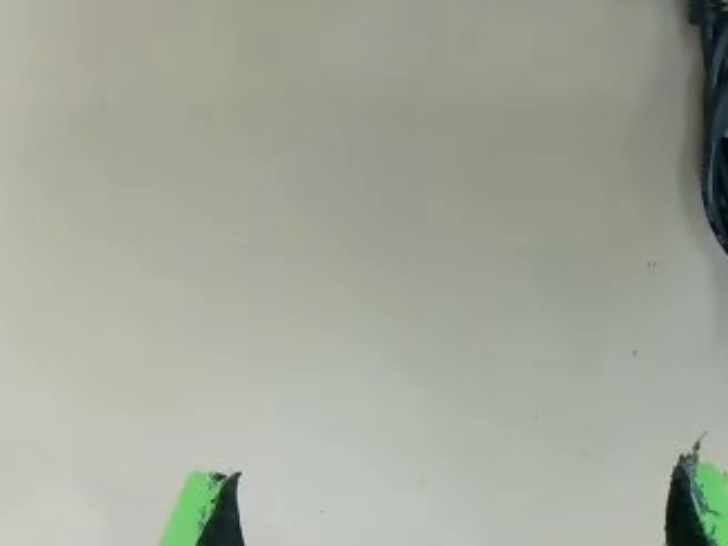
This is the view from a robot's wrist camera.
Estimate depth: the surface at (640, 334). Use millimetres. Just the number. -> 299
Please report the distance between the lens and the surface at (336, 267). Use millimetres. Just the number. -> 298
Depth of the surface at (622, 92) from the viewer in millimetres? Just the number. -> 283
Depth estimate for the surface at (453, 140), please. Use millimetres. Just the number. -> 289
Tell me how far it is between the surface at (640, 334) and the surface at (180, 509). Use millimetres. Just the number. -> 216
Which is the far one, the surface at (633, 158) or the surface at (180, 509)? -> surface at (633, 158)
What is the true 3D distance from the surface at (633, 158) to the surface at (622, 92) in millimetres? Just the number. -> 26
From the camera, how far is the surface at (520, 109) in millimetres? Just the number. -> 286
